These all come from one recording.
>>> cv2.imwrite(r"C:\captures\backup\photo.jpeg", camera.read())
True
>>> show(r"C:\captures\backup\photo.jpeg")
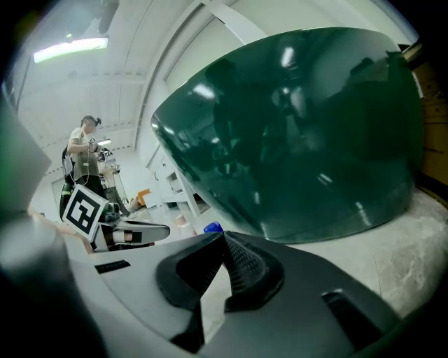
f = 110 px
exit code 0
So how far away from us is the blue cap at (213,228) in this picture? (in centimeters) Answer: 26.3 cm.
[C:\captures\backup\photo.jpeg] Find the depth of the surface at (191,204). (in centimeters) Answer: 86.1 cm.
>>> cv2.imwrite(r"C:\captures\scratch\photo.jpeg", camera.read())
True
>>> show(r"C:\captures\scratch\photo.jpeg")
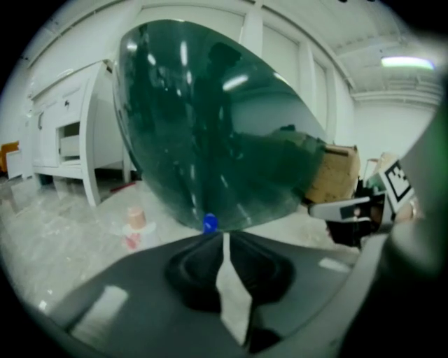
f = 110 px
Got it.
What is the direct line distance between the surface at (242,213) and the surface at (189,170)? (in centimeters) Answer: 24.7 cm.
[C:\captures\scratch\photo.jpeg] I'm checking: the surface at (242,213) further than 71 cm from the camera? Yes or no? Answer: No.
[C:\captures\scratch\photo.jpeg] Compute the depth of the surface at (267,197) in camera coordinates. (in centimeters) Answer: 38.1 cm.
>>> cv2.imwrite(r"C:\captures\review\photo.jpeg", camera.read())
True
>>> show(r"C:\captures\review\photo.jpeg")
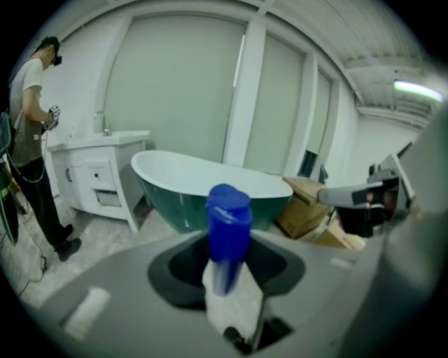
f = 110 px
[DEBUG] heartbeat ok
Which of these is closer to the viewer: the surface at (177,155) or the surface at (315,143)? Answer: The surface at (177,155).
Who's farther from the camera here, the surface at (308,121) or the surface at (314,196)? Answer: The surface at (308,121).
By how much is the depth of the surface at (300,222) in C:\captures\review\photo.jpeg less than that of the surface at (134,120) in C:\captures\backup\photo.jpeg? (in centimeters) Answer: 172.9 cm.
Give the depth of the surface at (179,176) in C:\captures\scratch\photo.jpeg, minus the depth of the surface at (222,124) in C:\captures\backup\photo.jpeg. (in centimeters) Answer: 3.4 cm.
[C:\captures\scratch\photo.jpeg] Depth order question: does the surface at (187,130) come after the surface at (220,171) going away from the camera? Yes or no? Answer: No.
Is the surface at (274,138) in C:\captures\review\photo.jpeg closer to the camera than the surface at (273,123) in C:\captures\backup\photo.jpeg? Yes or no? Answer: No.
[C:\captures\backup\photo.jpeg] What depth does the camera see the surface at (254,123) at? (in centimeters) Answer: 18.9 cm.
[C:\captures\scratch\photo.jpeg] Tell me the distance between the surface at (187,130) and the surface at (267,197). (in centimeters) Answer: 34.2 cm.
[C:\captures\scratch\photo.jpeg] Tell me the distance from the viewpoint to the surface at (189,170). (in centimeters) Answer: 24.3 cm.
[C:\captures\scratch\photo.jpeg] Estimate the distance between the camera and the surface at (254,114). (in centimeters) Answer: 22.0 cm.
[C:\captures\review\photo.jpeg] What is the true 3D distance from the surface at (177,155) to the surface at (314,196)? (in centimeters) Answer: 125.5 cm.
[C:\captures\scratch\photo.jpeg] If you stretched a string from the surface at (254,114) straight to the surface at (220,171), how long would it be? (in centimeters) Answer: 16.3 cm.
